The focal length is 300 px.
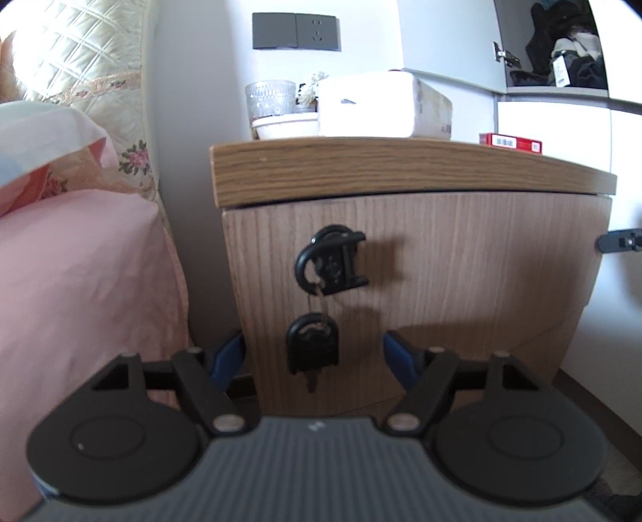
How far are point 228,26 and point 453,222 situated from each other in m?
0.563

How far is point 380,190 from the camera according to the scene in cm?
13.2

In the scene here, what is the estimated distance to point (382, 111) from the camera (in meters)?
0.205

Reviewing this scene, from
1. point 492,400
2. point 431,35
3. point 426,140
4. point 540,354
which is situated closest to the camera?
point 492,400

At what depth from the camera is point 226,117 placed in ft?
1.594

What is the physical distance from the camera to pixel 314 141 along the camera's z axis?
11.3 centimetres

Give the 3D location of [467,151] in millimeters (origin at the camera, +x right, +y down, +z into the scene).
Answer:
(78, -60, 133)

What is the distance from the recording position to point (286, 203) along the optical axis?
4.92 inches

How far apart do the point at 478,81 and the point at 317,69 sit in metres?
0.432

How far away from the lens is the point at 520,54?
0.562 m

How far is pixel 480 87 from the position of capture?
1.993 ft

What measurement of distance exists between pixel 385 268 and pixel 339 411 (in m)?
0.096

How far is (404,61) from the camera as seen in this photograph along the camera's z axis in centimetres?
51.7

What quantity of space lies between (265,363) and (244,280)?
0.152 ft

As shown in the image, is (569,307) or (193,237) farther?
(193,237)

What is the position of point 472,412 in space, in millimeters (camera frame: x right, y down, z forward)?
(37, 35, 59)

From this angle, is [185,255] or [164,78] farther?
[185,255]

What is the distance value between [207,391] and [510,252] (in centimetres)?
20.4

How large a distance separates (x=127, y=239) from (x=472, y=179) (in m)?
0.266

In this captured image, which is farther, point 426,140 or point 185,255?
point 185,255

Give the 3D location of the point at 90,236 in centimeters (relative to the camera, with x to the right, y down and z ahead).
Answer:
(-17.4, -2.3, 17.5)

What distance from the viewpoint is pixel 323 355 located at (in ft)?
0.436

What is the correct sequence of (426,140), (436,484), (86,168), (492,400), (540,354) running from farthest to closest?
(540,354) > (86,168) > (426,140) > (492,400) > (436,484)
